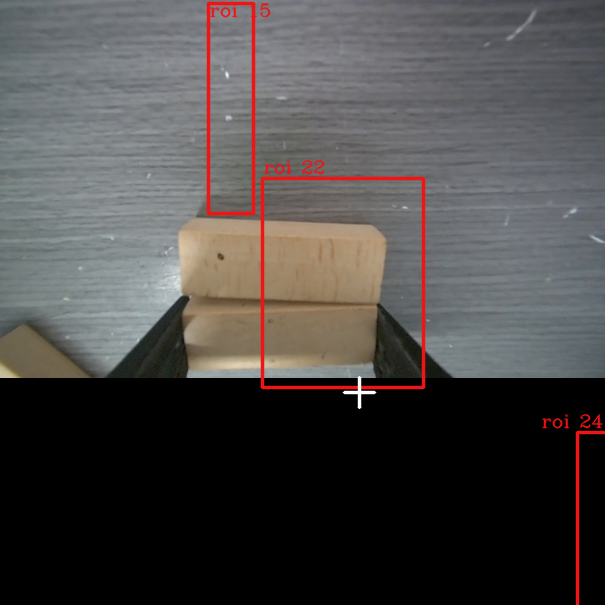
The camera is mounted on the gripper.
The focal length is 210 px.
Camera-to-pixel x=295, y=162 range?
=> 3.3 inches
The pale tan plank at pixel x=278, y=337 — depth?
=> 3.0 inches
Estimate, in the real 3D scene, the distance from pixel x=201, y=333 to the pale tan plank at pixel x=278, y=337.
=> 1.1 inches
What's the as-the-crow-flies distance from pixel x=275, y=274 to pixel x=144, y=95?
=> 3.1 inches
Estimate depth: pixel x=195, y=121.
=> 3.2 inches
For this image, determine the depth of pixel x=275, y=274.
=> 2.9 inches
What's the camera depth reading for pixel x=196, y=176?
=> 3.4 inches
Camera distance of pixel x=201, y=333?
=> 2.9 inches
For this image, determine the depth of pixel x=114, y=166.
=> 3.4 inches
